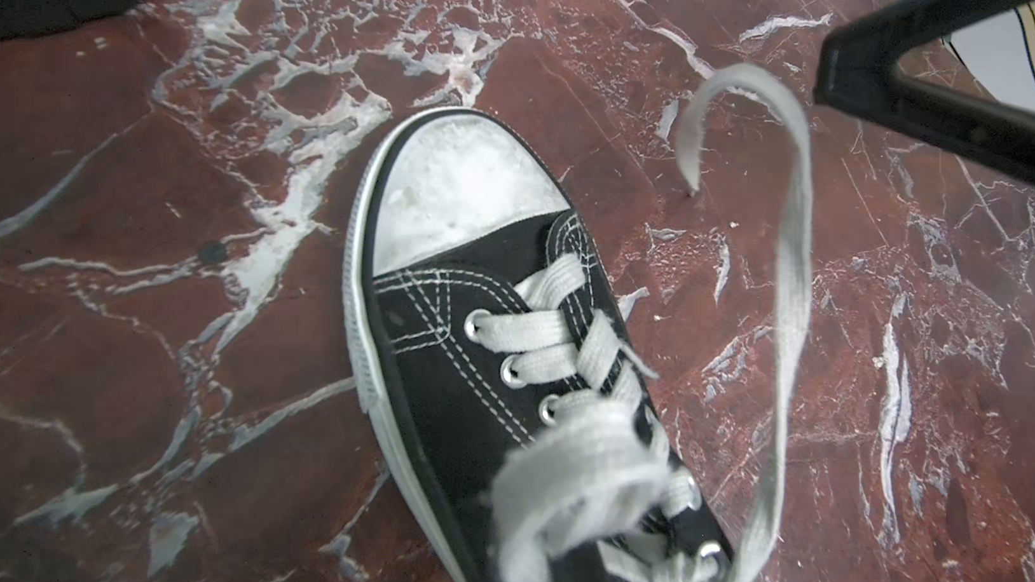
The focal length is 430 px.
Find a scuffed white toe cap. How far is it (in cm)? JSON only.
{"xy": [469, 183], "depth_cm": 14.0}
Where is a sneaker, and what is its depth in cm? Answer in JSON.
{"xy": [537, 467], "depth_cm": 8.9}
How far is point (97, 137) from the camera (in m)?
0.15
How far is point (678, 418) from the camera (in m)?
0.18
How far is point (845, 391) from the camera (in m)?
0.21
